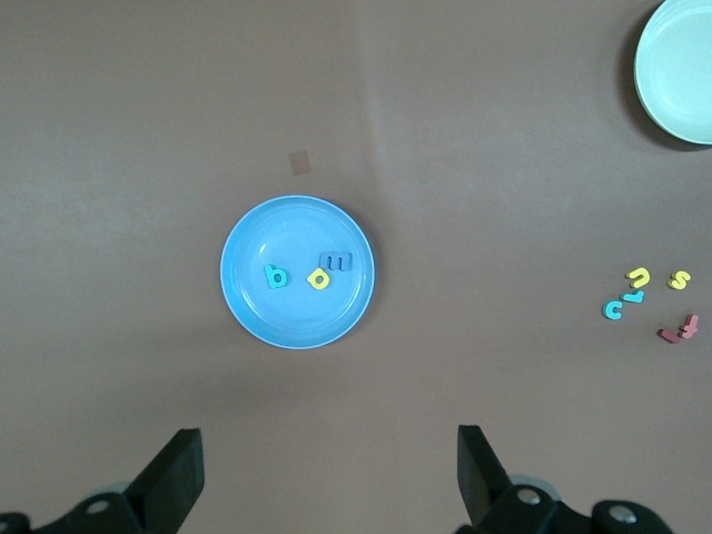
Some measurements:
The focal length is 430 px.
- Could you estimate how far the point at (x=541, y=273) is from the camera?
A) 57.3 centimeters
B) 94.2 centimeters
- A)
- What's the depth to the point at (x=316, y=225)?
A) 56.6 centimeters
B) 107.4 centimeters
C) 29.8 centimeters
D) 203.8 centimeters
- A)
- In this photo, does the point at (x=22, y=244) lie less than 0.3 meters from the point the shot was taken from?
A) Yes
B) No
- B)
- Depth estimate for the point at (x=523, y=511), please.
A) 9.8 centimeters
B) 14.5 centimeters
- A)
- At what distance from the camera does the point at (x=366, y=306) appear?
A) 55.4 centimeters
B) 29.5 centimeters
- A)
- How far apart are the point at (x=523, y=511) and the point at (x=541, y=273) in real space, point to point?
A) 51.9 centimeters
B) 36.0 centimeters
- A)
